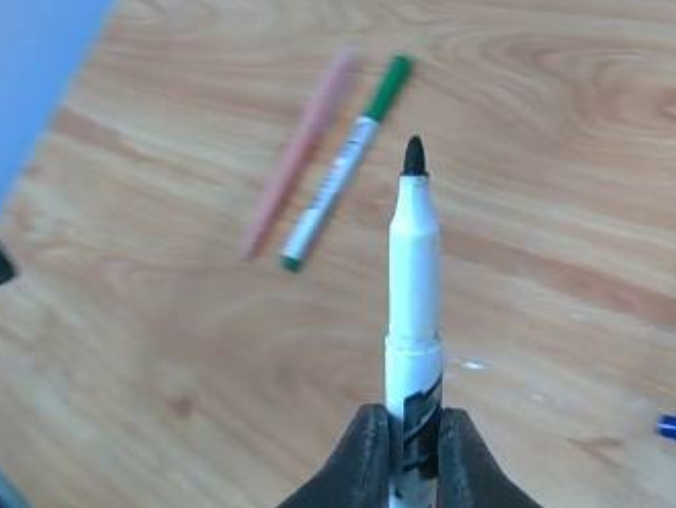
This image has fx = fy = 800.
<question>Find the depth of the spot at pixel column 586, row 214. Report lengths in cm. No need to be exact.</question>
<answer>36</answer>
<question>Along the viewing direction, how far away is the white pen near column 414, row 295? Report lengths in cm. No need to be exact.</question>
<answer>13</answer>
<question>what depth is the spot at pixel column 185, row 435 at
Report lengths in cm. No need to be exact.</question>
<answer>48</answer>
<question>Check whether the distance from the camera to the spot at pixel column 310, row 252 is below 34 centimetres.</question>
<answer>no</answer>
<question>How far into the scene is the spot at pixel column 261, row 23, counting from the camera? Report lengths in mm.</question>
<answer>596</answer>
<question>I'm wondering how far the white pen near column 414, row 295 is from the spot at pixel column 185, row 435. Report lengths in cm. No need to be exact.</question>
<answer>38</answer>
